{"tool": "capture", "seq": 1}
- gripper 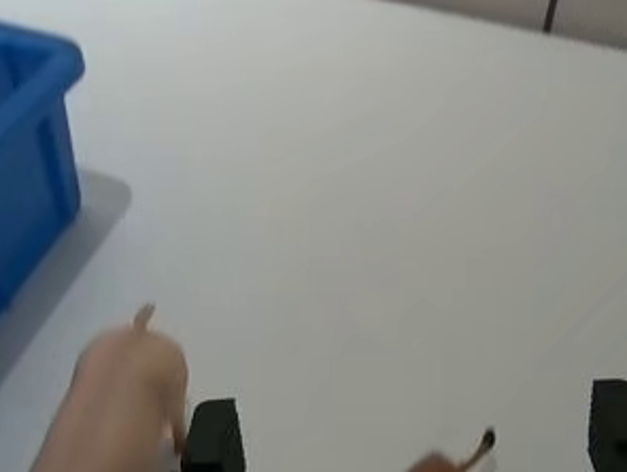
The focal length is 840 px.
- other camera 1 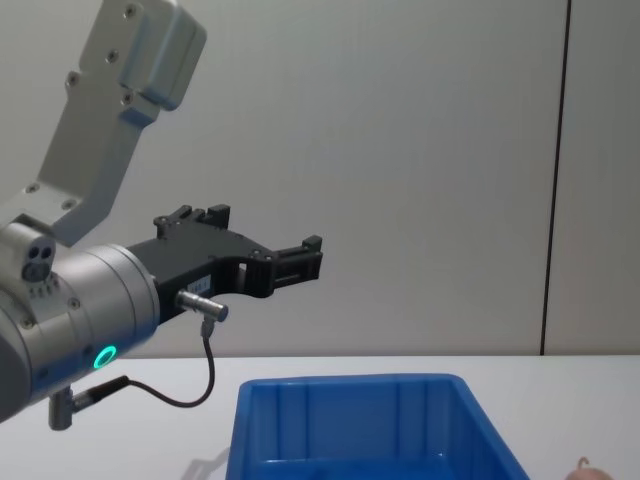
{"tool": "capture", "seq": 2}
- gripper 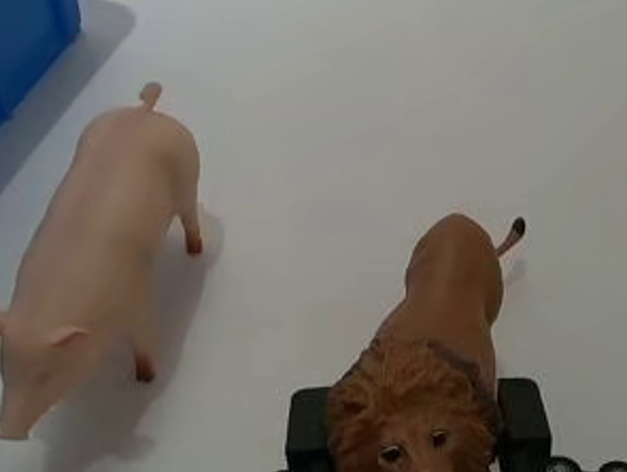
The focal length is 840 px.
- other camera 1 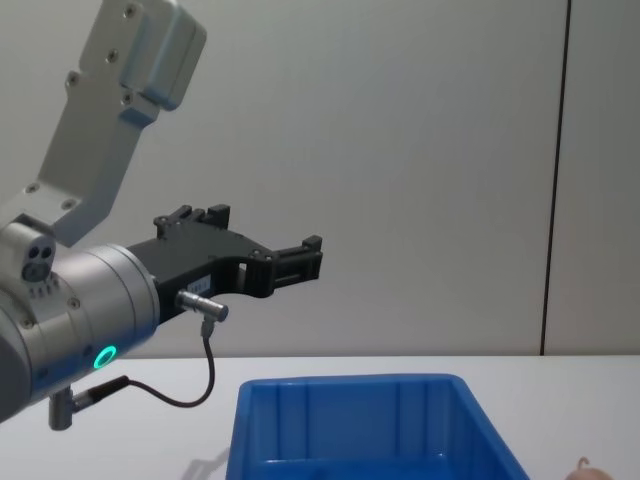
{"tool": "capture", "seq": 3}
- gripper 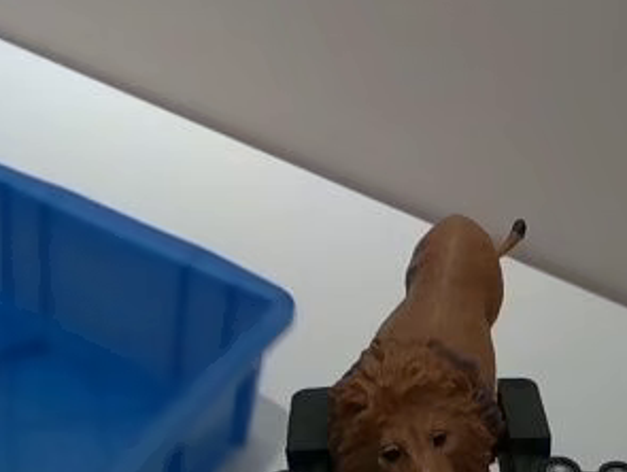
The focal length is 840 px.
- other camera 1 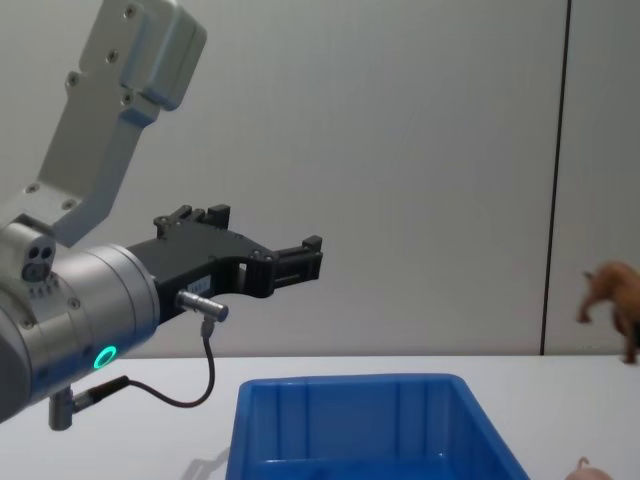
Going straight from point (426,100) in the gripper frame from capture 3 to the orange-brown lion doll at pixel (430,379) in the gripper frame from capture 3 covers 0.398 m.
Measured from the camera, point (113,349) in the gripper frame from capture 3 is 0.404 m away.
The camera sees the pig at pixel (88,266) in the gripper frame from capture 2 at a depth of 0.190 m.
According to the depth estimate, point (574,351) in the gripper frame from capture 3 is 0.467 m from the camera.
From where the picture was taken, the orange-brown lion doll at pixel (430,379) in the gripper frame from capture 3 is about 0.155 m away.
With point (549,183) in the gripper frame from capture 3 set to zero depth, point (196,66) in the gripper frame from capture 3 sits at 0.104 m.
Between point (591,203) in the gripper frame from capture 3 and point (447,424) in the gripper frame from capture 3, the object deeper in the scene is point (591,203) in the gripper frame from capture 3.
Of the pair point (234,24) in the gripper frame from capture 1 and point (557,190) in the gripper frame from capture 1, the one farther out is point (234,24) in the gripper frame from capture 1.
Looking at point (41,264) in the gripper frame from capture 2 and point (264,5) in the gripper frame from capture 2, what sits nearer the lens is point (41,264) in the gripper frame from capture 2.
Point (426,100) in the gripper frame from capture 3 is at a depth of 0.533 m.
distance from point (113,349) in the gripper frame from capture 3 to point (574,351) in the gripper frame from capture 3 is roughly 0.250 m
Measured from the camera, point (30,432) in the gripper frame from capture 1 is 0.276 m away.
